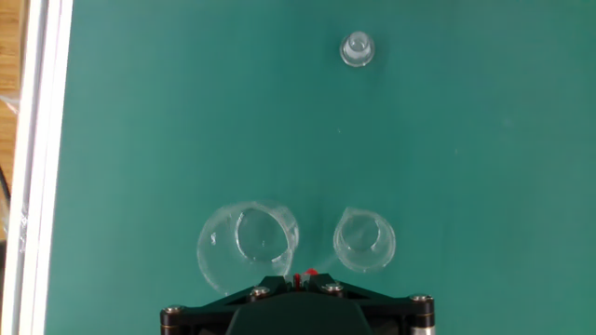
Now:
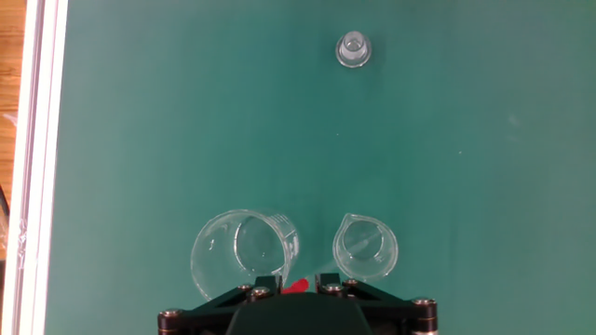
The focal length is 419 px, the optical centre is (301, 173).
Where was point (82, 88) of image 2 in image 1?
[87, 77]
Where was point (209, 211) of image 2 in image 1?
[212, 201]
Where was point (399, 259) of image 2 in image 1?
[397, 251]
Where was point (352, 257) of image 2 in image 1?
[350, 248]
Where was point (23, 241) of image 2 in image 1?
[24, 226]
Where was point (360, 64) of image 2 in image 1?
[364, 64]
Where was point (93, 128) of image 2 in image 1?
[98, 117]
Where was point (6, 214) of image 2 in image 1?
[6, 198]
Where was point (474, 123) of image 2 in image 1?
[470, 124]
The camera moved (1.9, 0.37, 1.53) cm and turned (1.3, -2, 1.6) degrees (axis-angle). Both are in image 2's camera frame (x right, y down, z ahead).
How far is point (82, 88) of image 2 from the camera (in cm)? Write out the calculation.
Same point in image 1: (87, 77)
Lens distortion: small
Without the rotation = (87, 77) rotated by (-1.3, 2, -1.6) degrees = (104, 94)
Parallax in x = 104 - 82 = 22 px
Pixels from centre = 104 - 301 = -197 px
Depth = (focal length · move right - pixels from centre · move ahead) / parallax = (419 · 1.9 - (-197) · 1.53) / 22 = (796.1 - (-301.41)) / 22 = 1097.51 / 22 = 49.9 cm
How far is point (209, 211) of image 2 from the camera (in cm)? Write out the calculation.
Same point in image 1: (212, 201)
Lens distortion: small
Without the rotation = (212, 201) rotated by (-1.3, 2, -1.6) degrees = (228, 213)
Parallax in x = 228 - 209 = 19 px
Pixels from centre = 228 - 301 = -73 px
Depth = (focal length · move right - pixels from centre · move ahead) / parallax = (419 · 1.9 - (-73) · 1.53) / 19 = (796.1 - (-111.69)) / 19 = 907.79 / 19 = 47.8 cm
